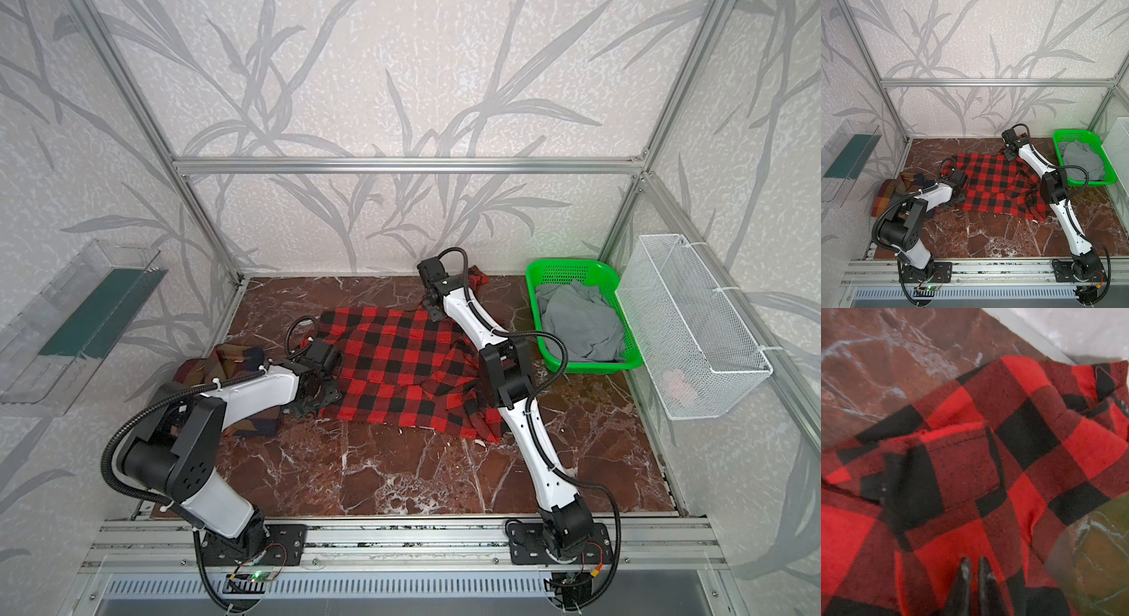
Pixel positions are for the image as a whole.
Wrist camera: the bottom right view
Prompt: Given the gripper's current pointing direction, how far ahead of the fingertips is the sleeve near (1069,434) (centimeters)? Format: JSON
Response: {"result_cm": 5.4}

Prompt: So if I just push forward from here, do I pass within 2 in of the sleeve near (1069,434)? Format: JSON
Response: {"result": false}

